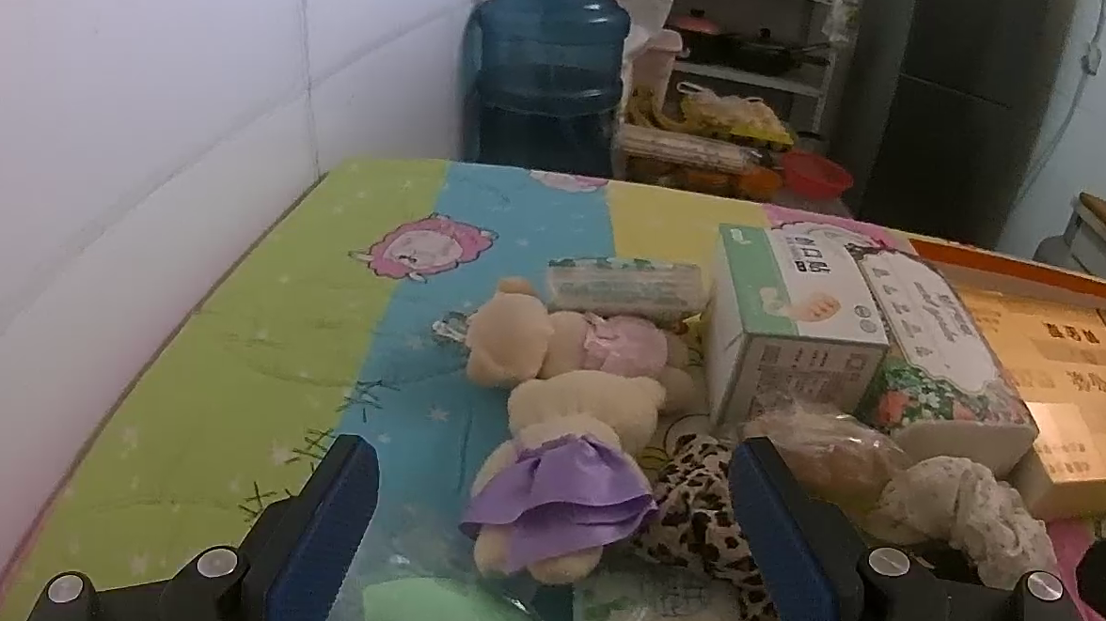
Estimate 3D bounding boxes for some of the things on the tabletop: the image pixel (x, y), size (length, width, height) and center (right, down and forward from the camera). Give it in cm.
teddy bear: [568, 485]; [9.1, 5.5, 5.4]; [0.5, 6.0, 19.8] cm

